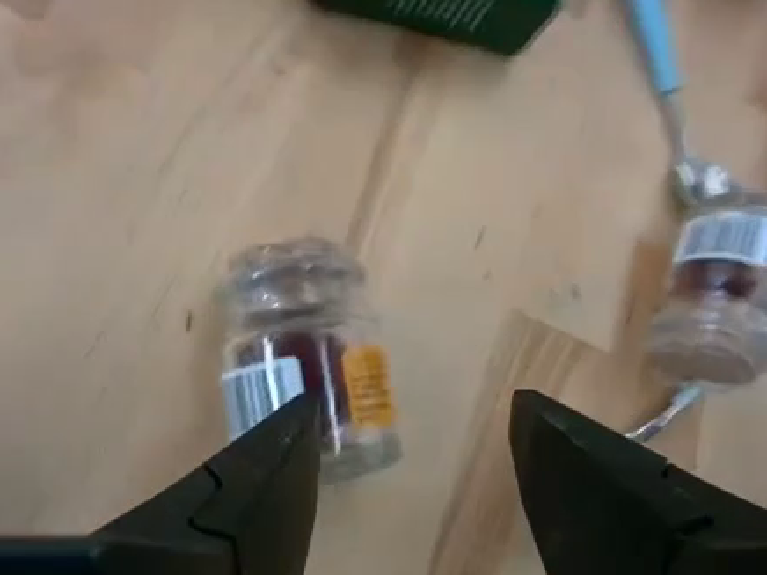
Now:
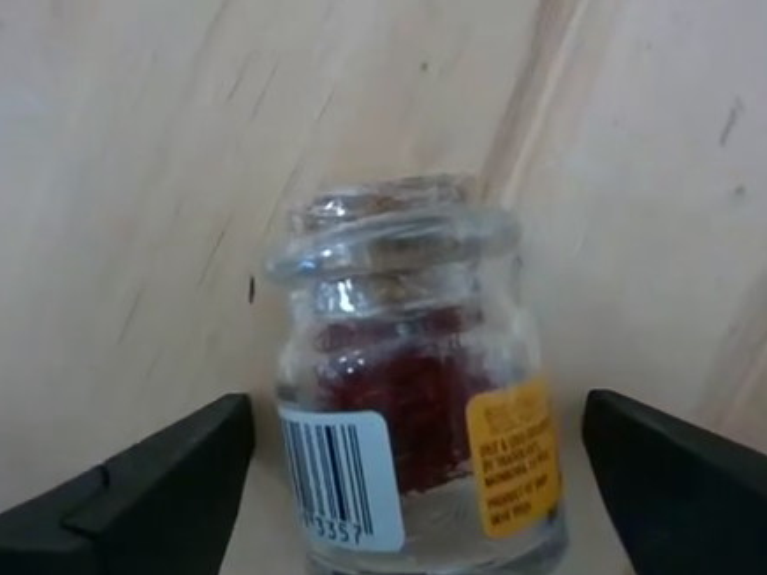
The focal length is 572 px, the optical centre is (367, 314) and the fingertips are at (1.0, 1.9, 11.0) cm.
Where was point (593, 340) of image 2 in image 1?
[411, 358]
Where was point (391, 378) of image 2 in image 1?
[298, 341]
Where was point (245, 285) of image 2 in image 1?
[186, 318]
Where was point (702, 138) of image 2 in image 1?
[465, 244]
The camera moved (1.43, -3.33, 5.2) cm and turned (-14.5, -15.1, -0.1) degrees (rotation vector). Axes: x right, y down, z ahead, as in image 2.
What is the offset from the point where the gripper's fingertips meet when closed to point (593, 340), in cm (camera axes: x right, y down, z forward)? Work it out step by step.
In image 1: (411, 358)
Lens distortion: small
Corrected for the turn = (411, 358) rotated by (14.5, 15.1, 0.1) degrees = (572, 210)
Disparity in y = 210 - 340 = -130 px
Pixels from centre = 210 - 314 = -104 px
Depth = (focal length × move down - pixels from centre × move ahead) / disparity = (572 × (-3.33) - (-104) × 5.2) / (-130) = (-1904.76 - (-540.8)) / (-130) = -1363.96 / (-130) = 10.5 cm
Right of the camera = (x - centre x) × depth / focal length = (593 - 367) × 10.5 / 572 = 4.1 cm
Down from the camera = (y - centre y) × depth / focal length = (340 - 314) × 10.5 / 572 = 0.5 cm
Offset = (right, down, depth) - fingertips = (4.1, 0.5, 10.5) - (1.0, 1.9, 11.0) = (3.1, -1.4, -0.5) cm
Between the fingers? maybe
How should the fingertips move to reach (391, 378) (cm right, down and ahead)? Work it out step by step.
In image 1: (298, 341)
Lens distortion: small
Corrected for the turn = (298, 341) rotated by (14.5, 15.1, 0.1) degrees = (451, 194)
Disparity in y = 194 - 378 = -184 px
Pixels from centre = 194 - 314 = -120 px
Depth = (focal length × move down - pixels from centre × move ahead) / disparity = (572 × (-3.33) - (-120) × 5.2) / (-184) = (-1904.76 - (-624)) / (-184) = -1280.76 / (-184) = 7.0 cm
Right of the camera = (x - centre x) × depth / focal length = (391 - 367) × 7.0 / 572 = 0.3 cm
Down from the camera = (y - centre y) × depth / focal length = (378 - 314) × 7.0 / 572 = 0.8 cm
Offset = (right, down, depth) - fingertips = (0.3, 0.8, 7.0) - (1.0, 1.9, 11.0) = (-0.7, -1.1, -4.0) cm
Between the fingers? no
